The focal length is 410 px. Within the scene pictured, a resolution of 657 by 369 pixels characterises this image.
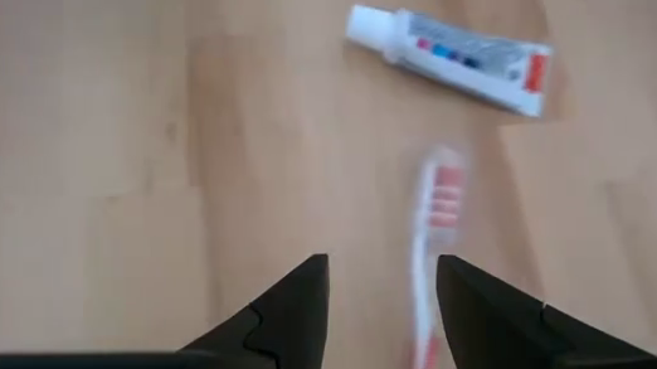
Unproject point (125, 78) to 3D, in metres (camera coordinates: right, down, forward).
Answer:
(-0.089, -0.046, 0.186)

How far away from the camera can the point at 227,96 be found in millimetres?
187

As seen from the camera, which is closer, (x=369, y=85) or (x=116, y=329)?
(x=116, y=329)

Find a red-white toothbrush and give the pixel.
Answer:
(429, 271)

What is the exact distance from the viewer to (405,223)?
6.87 inches

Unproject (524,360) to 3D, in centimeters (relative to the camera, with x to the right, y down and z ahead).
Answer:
(3.0, 2.7, 6.0)

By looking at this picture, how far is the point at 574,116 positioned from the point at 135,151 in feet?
0.678

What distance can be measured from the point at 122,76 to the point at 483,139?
0.166 m

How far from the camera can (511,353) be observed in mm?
64

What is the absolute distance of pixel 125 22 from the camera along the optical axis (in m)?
0.195

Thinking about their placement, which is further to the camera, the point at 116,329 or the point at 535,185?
the point at 535,185

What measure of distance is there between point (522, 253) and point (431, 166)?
0.056 meters

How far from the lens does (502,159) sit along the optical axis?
18.8 cm

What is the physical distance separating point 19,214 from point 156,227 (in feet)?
0.171

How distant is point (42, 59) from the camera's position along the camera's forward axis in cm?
18.6

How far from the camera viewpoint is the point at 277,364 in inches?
2.34

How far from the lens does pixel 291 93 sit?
19.0cm

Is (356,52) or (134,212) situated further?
(356,52)
